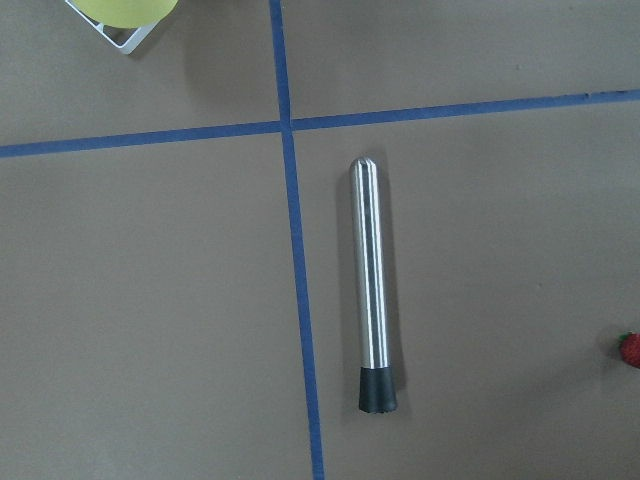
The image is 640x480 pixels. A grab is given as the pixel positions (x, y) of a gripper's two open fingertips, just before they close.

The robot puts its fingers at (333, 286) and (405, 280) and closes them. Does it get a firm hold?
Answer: Yes

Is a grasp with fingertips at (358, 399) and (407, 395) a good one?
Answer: No

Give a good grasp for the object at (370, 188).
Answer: [[342, 284], [396, 281]]

